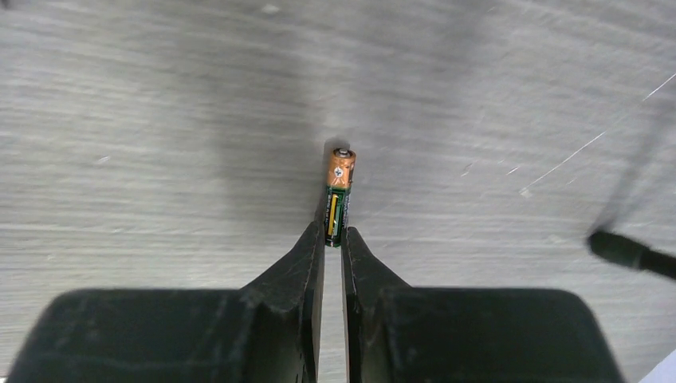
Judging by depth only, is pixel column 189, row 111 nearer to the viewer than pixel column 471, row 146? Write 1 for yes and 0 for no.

1

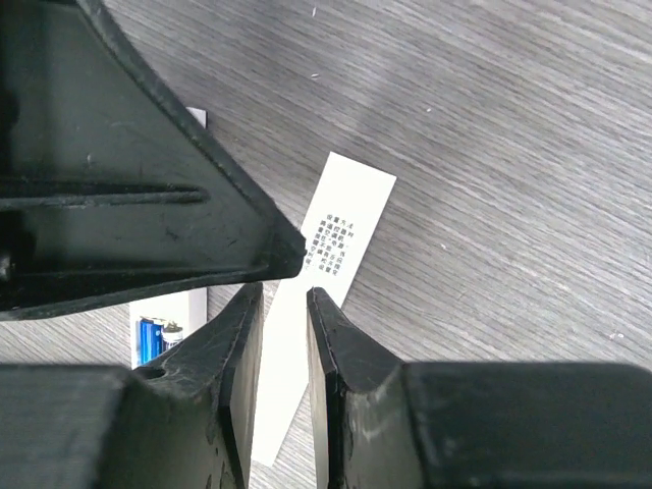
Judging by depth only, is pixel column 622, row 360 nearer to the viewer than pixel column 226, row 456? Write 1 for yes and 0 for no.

0

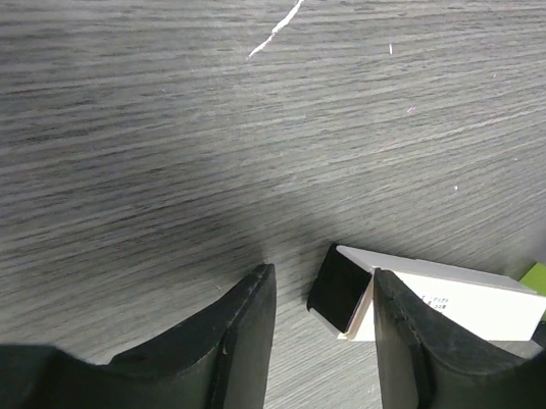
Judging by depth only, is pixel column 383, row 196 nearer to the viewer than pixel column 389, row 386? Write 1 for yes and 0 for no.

0

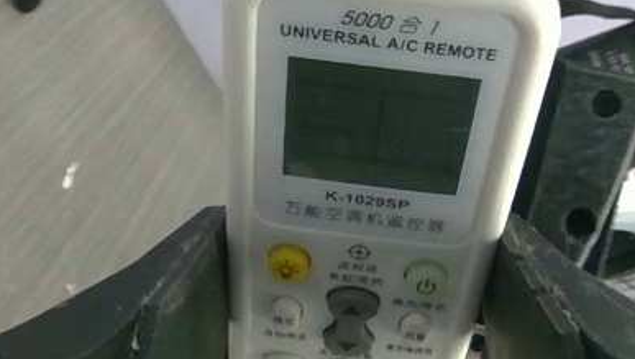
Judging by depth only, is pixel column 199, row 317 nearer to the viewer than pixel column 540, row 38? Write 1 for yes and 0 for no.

0

